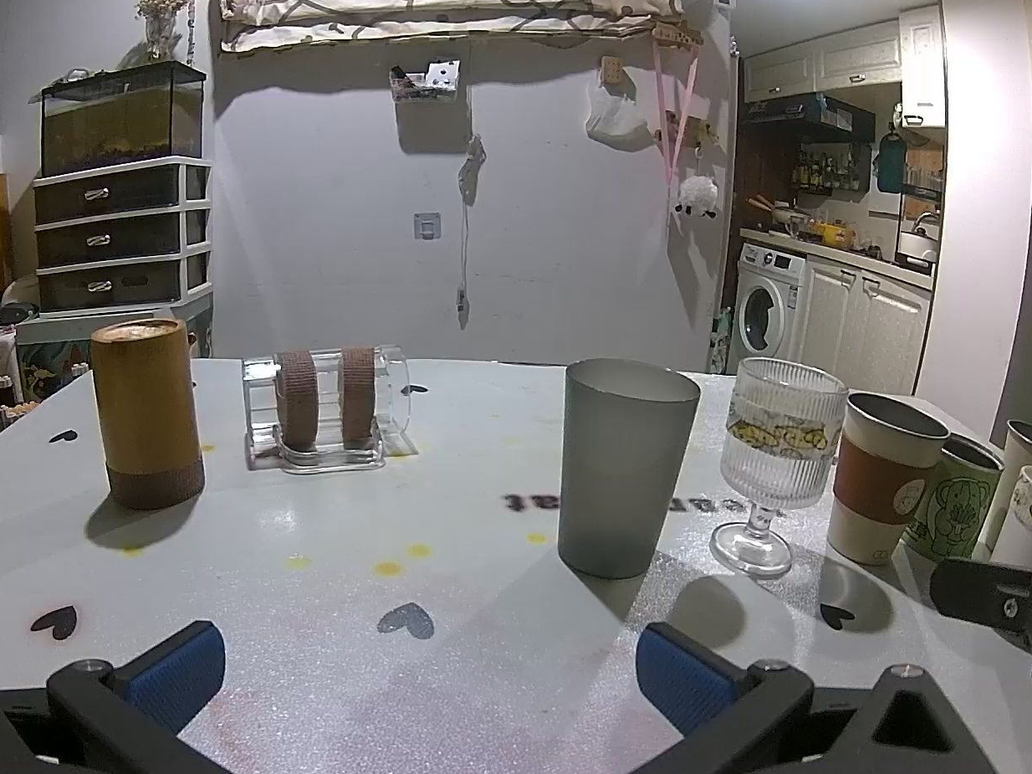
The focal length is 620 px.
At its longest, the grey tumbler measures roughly 0.13 m.
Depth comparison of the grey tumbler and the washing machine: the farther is the washing machine.
